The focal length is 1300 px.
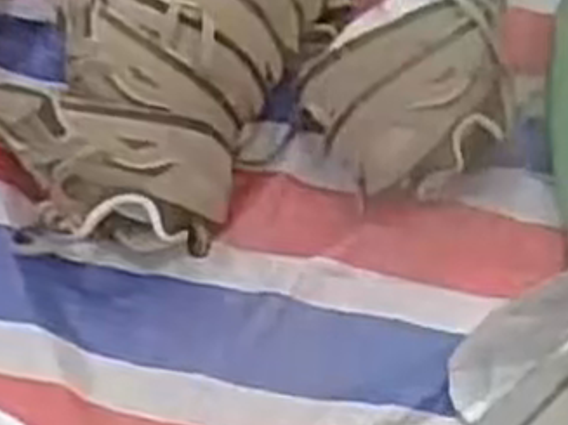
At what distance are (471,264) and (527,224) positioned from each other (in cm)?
5.7

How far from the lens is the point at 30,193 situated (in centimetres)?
104.2

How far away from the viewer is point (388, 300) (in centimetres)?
96.6

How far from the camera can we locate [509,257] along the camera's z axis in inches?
40.66

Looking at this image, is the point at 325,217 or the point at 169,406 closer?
the point at 169,406

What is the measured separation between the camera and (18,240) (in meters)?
1.021

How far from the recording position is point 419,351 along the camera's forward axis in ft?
3.053

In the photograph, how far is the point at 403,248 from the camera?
3.346 ft

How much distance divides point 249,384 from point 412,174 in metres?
0.199

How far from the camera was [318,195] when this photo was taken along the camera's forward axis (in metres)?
1.055

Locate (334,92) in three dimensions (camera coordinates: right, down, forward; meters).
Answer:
(0.039, -0.093, 1.014)

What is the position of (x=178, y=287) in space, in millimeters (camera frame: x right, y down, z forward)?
(-80, 57, 1005)

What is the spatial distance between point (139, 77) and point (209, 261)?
15.0 centimetres

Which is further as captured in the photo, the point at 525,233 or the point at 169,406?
the point at 525,233

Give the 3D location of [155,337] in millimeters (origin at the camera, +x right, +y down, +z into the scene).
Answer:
(-95, 93, 981)

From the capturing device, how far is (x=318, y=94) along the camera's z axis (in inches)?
40.31

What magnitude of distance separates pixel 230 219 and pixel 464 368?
0.767ft

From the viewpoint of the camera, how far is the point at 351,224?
3.376ft

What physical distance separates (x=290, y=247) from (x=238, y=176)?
89mm

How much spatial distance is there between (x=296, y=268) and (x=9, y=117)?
0.797 ft
